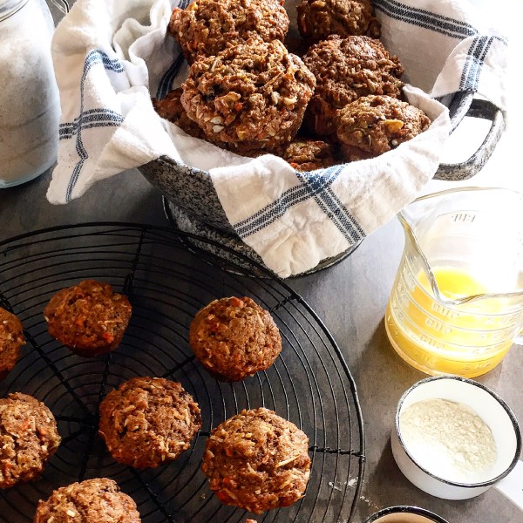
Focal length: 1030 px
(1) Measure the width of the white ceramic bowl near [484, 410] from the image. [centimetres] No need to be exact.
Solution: About 9cm.
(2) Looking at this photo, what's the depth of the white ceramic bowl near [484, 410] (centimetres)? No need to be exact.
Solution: About 71cm.
